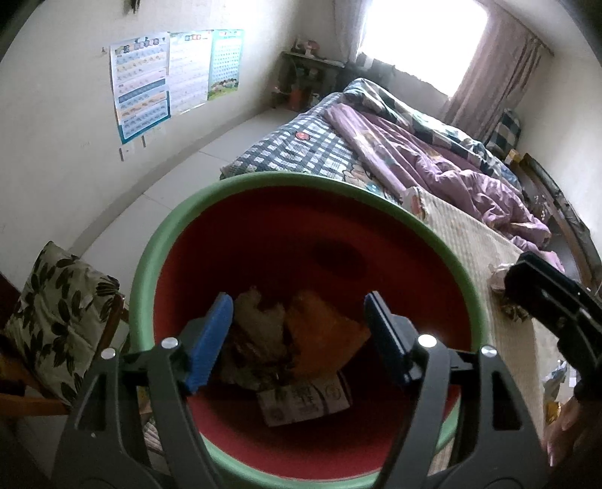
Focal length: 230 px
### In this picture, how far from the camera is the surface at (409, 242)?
Close to 20.0 centimetres.

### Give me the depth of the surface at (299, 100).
Approximately 234.7 centimetres.

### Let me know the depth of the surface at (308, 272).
Around 25.9 centimetres.

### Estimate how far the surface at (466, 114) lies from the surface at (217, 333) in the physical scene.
It's about 301.1 centimetres.

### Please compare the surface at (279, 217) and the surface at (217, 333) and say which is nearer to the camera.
The surface at (217, 333) is closest.

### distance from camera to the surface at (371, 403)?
It's roughly 18.6 centimetres from the lens.

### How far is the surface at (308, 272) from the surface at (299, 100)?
They're about 262.9 centimetres apart.

